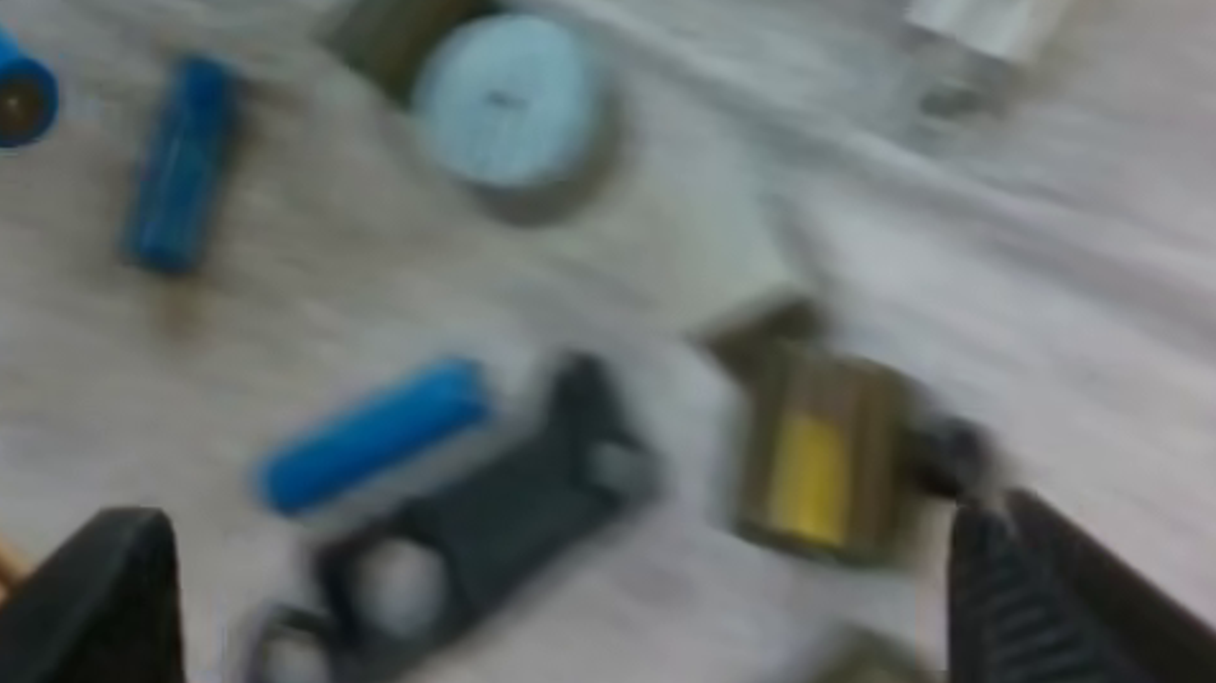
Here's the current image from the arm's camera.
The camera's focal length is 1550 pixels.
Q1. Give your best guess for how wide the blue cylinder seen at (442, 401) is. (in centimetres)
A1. 1.8 centimetres

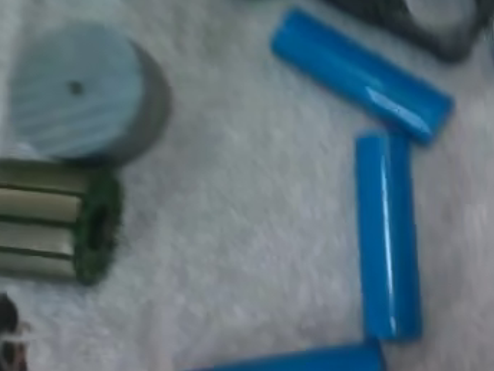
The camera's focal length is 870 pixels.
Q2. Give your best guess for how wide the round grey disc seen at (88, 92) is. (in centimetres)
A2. 5.3 centimetres

